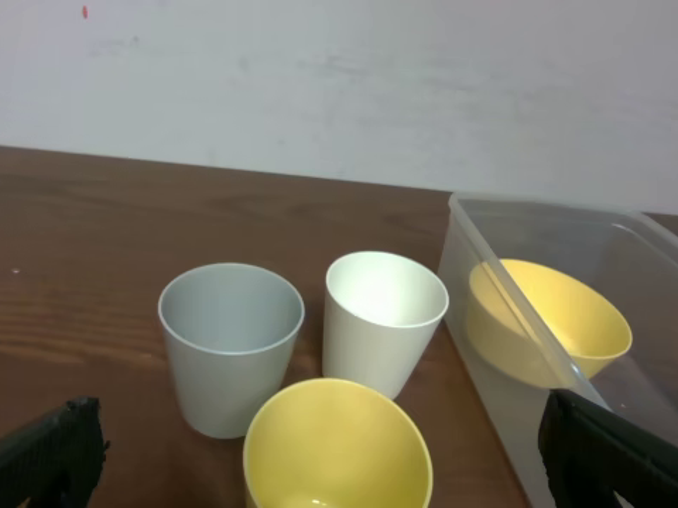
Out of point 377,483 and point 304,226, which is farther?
point 304,226

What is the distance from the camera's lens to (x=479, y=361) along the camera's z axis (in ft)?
1.10

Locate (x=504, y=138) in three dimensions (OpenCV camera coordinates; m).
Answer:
(0.212, -0.148, 0.600)

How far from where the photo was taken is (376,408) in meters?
0.21

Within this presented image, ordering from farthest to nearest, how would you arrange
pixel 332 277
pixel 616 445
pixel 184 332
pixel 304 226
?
1. pixel 304 226
2. pixel 332 277
3. pixel 184 332
4. pixel 616 445

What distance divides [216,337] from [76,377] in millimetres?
95

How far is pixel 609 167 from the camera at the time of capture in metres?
0.63

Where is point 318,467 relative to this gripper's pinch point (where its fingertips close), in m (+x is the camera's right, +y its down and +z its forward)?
(-0.004, 0.074, 0.136)

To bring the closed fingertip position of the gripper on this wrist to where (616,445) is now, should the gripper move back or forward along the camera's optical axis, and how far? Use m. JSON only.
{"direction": "back", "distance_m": 0.028}

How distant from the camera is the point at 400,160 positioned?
60.3cm

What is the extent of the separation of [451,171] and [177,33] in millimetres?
375

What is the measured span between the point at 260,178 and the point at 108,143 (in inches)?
7.69

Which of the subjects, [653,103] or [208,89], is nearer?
[208,89]

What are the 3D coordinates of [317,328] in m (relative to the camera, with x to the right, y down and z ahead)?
(-0.018, 0.059, 0.368)

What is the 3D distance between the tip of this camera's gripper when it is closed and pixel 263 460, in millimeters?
125

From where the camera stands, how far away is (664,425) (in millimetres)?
341

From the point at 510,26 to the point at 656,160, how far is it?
288 mm

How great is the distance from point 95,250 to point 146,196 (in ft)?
0.37

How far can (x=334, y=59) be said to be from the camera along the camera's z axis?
52.8cm

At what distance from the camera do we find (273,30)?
504 millimetres

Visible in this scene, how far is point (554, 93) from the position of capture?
0.57m

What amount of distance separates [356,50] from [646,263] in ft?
1.18

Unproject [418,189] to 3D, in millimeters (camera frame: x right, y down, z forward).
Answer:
(107, -87, 631)

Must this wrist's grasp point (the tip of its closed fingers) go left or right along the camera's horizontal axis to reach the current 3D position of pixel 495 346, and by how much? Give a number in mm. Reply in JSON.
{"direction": "right", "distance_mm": 109}

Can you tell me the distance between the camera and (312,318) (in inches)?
14.83

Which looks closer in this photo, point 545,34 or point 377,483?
point 377,483

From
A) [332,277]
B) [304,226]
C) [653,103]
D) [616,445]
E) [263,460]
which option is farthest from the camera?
[653,103]
